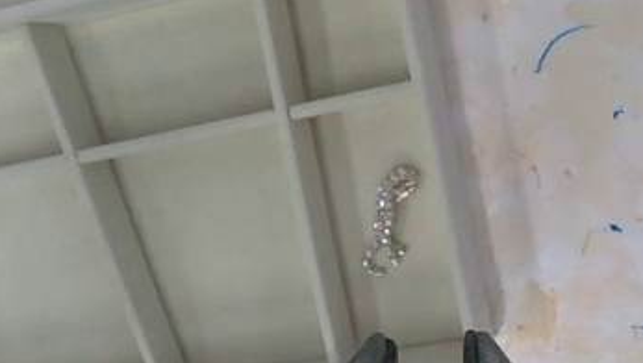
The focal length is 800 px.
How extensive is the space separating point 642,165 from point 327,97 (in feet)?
0.320

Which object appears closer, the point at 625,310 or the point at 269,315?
the point at 625,310

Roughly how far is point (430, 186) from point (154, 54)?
0.325 ft

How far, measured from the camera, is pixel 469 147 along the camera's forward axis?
9.81 inches

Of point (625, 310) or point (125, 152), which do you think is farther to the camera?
point (125, 152)

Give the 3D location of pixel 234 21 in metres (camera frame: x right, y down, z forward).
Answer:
(-0.026, -0.050, 0.264)

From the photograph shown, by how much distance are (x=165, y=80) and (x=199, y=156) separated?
0.026m

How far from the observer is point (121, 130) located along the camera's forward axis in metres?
0.282

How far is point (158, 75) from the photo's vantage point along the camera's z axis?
27.4cm

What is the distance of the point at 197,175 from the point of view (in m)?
0.277

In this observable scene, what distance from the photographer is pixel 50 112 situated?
0.880 feet

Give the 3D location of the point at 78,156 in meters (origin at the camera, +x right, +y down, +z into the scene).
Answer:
(-0.075, -0.007, 0.269)

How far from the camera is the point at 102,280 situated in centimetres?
29.3

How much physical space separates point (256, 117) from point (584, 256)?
110mm

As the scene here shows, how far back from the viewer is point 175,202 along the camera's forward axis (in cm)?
28.1

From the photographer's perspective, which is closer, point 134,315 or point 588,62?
point 588,62

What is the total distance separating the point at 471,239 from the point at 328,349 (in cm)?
5.7

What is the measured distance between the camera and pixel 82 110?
10.95 inches

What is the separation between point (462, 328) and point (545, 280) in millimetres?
38

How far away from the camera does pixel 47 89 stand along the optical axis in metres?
0.267

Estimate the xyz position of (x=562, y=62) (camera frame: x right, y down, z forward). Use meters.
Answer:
(0.073, -0.036, 0.236)
